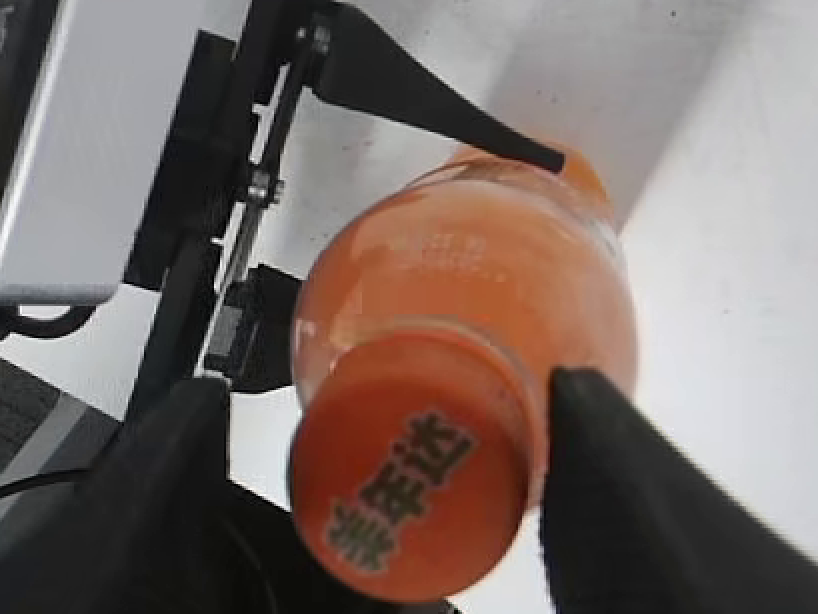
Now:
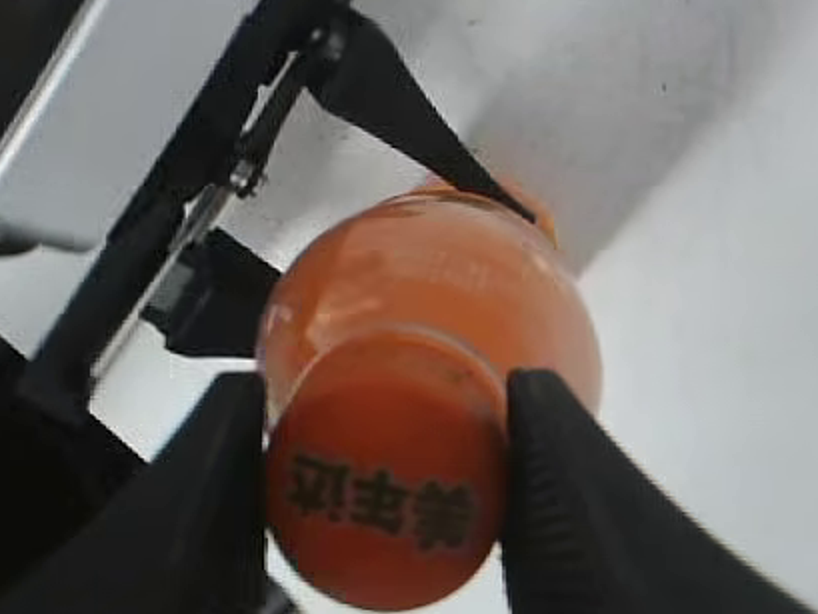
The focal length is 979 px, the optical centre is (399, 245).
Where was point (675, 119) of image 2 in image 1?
[691, 43]
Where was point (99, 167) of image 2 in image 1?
[93, 214]
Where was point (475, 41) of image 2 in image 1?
[473, 16]
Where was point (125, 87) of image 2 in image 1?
[98, 133]
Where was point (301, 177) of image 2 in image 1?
[337, 189]
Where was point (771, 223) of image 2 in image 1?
[815, 124]
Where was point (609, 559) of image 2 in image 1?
on the gripper
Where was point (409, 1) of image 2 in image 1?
out of view
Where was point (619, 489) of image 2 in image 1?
on the gripper
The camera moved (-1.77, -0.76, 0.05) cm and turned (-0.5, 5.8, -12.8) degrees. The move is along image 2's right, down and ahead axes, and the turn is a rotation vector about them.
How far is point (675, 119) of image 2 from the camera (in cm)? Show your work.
Match in image 1: (691, 43)
Lens distortion: small
With the camera's turn undone = (691, 43) rotated by (0.5, -5.8, 12.8) degrees = (624, 97)
Shift in x = 624 − 675 = -51 px
Pixels from centre = 624 − 399 = 225 px
Depth = (focal length × move right − pixels from centre × move ahead) / shift = (979 × (-1.77) − 225 × 0.05) / (-51) = (-1732.83 − 11.25) / (-51) = -1744.08 / (-51) = 34.2 cm
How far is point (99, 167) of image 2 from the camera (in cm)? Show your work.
Match in image 1: (93, 214)
Lens distortion: small
With the camera's turn undone = (93, 214) rotated by (0.5, -5.8, 12.8) degrees = (-3, 123)
Shift in x = -3 − 99 = -102 px
Pixels from centre = -3 − 399 = -402 px
Depth = (focal length × move right − pixels from centre × move ahead) / shift = (979 × (-1.77) − (-402) × 0.05) / (-102) = (-1732.83 − (-20.1)) / (-102) = -1712.73 / (-102) = 16.8 cm
